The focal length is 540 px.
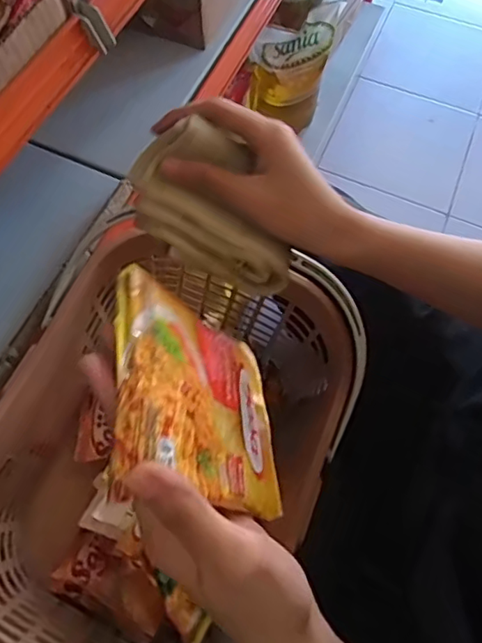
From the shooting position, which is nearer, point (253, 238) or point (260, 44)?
point (253, 238)

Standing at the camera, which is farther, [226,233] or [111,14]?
[111,14]

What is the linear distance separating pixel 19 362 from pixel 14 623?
0.732 feet

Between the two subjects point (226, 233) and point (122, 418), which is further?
point (226, 233)

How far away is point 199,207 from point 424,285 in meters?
0.15

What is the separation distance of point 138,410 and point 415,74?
4.533ft

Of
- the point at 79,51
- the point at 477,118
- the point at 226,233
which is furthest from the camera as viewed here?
the point at 477,118

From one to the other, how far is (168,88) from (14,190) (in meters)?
0.23

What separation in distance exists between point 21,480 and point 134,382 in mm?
508

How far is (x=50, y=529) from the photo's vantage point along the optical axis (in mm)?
692

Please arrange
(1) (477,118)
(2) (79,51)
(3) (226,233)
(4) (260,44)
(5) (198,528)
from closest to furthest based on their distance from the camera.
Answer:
(5) (198,528) < (3) (226,233) < (2) (79,51) < (4) (260,44) < (1) (477,118)

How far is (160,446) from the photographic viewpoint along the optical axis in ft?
0.81

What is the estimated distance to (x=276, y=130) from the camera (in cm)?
30.9

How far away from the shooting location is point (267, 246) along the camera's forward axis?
0.32m

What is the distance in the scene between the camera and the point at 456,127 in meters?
1.24

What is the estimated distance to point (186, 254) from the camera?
317 mm

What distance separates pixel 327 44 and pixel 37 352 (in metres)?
0.73

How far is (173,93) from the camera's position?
2.180 ft

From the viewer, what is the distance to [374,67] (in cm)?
132.5

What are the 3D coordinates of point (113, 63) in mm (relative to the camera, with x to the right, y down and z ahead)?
(-167, -337, 651)

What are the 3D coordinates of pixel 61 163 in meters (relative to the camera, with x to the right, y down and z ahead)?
(-0.212, -0.191, 0.617)

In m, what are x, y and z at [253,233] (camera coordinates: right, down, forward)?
(0.007, -0.056, 0.324)

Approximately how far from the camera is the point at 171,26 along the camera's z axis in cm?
63.3
